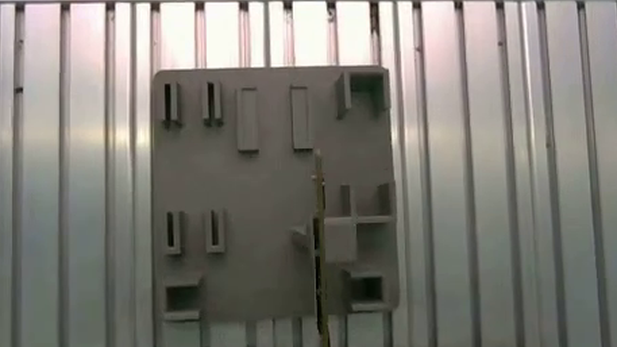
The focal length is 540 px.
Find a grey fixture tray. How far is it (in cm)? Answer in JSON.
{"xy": [236, 132], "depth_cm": 46.4}
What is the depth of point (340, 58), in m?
0.48
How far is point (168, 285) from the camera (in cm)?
41.4
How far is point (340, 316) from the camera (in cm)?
46.5
